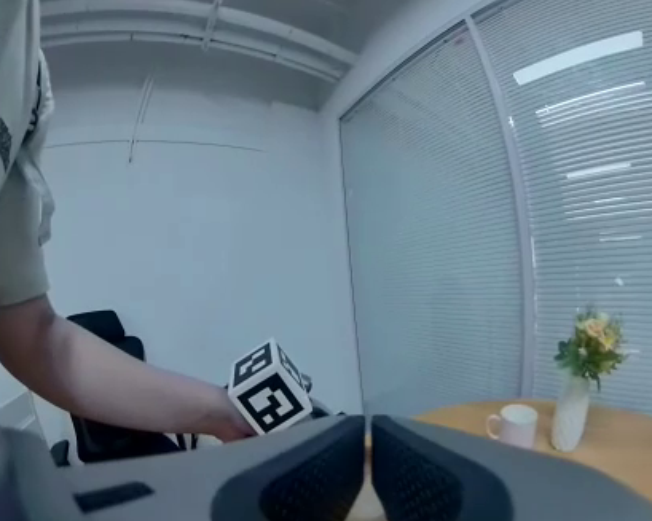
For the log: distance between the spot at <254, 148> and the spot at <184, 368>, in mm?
Straight line: 1497 mm.

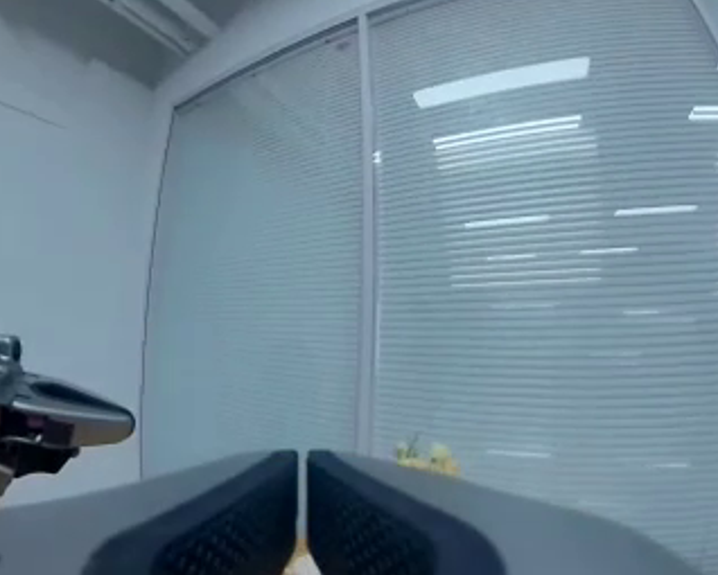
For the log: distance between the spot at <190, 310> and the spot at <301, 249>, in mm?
Straight line: 550 mm.

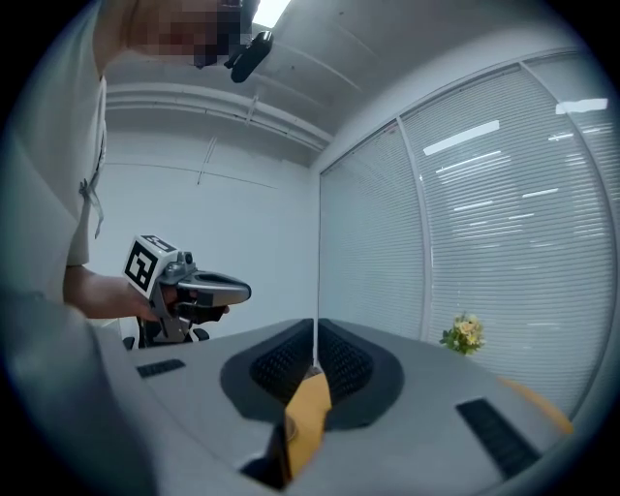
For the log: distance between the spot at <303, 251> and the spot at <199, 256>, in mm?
Straight line: 1125 mm.

